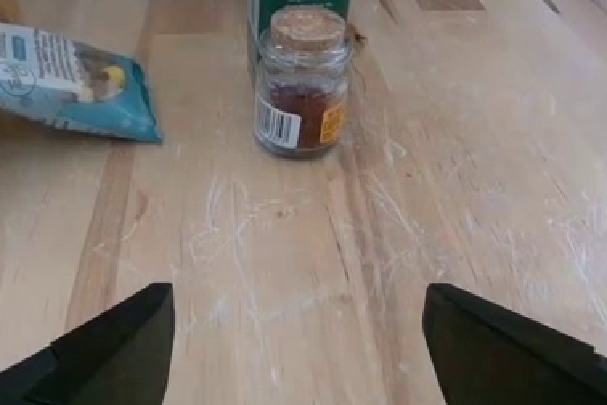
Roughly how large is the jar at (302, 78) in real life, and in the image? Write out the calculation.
Physical size ≈ 6.4 cm
Edge pixels: (296, 157), (308, 6)
Size in the image = √((308 - 296)² + (157 - 6)²) = 151 px
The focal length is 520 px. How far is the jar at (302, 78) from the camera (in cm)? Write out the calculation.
Depth = focal length × physical size / size in the image = 520 × 6.4 / 151 = 22.0 cm
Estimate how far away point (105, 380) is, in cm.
7.0
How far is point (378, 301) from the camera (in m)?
0.19
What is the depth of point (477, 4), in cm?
35.4
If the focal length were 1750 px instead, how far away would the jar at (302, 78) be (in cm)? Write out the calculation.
Depth = focal length × physical size / size in the image = 1750 × 6.4 / 151 = 74.2 cm
